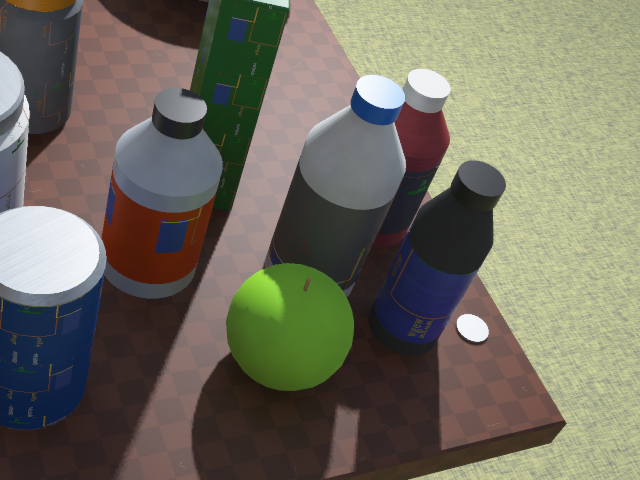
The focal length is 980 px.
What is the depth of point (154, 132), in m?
0.569
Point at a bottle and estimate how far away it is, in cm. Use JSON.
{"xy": [343, 185], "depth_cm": 59.1}
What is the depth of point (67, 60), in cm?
67.5
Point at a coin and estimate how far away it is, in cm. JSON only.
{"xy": [472, 328], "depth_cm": 69.7}
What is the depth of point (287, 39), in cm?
87.5
